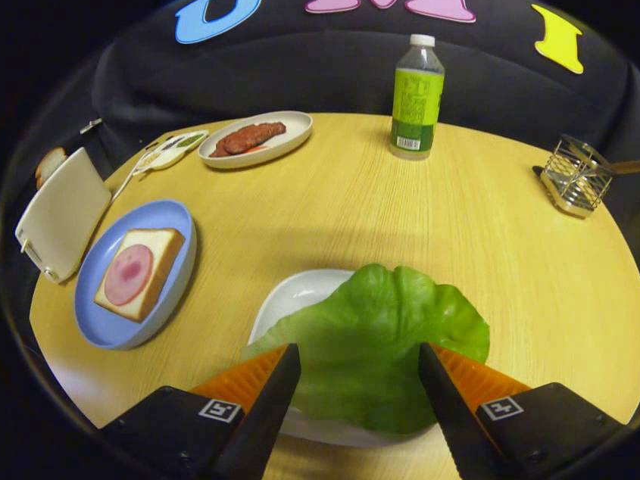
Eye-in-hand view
<question>Along the viewing direction, how far away is the surface at (551, 137)? Answer in cm. Digits only.</question>
<answer>37.8</answer>
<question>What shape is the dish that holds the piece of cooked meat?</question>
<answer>The dish with the cooked meat is oval.</answer>
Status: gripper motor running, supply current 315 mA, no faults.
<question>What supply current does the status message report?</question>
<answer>315 mA</answer>
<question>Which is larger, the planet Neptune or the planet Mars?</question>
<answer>Neptune is much larger than Mars.</answer>
<question>Estimate the distance between the camera and the surface at (461, 112). Answer in cm. Digits only.</question>
<answer>44.5</answer>
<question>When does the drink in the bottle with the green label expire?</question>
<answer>I can't tell the expiry date of the drink from this photo.</answer>
<question>Distance of the white oval tray at (287, 296) from the lens? Answer in cm. Digits only.</question>
<answer>19.5</answer>
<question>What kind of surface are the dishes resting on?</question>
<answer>They are resting on a light yellowish table with a wood-grain look.</answer>
